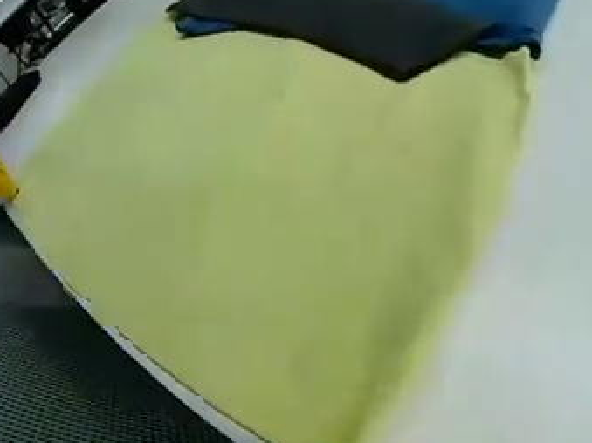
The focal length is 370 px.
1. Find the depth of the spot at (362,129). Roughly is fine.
176 millimetres.
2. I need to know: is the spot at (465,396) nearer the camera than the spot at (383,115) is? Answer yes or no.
Yes.
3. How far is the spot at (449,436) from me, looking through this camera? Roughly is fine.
101 millimetres.
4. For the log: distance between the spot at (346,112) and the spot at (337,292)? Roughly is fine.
97 millimetres.
